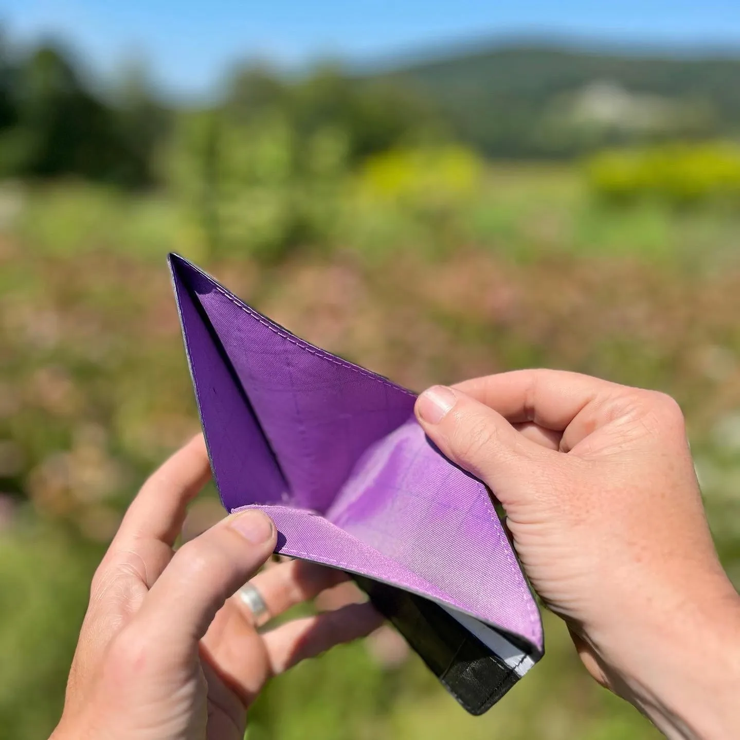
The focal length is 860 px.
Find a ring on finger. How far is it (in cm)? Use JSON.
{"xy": [254, 603], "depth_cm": 35.0}
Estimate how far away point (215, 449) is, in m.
0.268
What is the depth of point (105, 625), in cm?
26.2
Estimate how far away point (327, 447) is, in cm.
29.9
